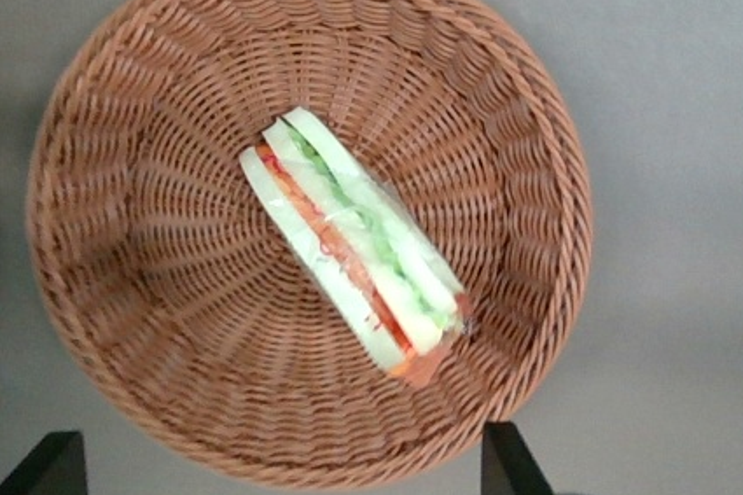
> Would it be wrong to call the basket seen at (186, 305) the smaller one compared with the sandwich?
Yes
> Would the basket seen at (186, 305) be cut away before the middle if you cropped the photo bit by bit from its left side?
Yes
